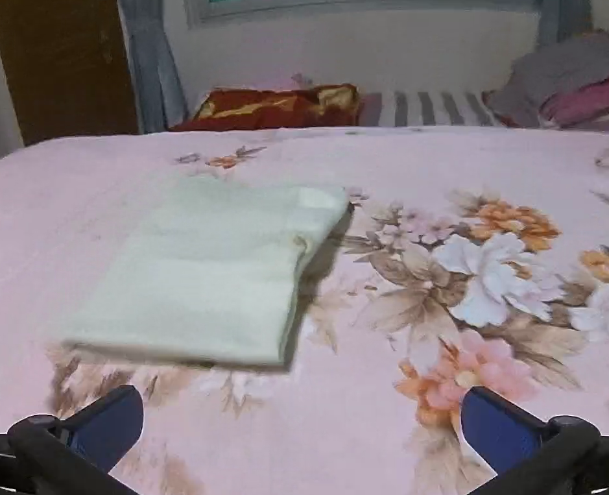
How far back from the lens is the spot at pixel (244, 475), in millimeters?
Depth: 252 millimeters.
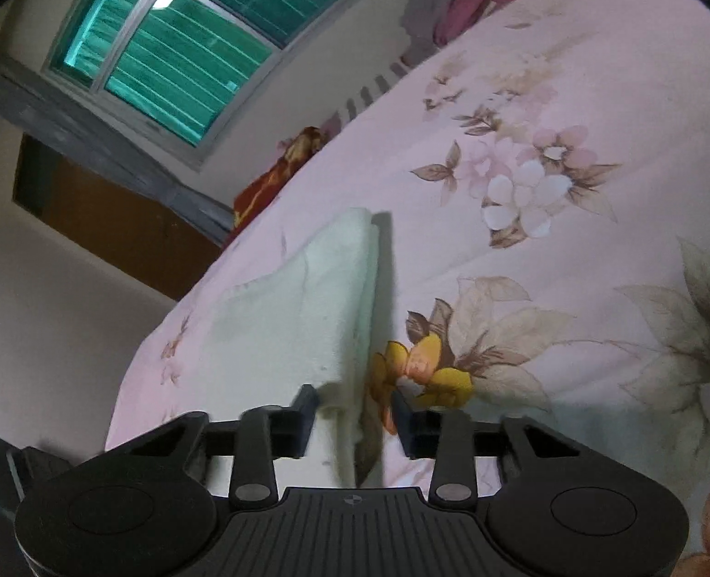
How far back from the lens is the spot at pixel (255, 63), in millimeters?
Depth: 1502 millimeters.
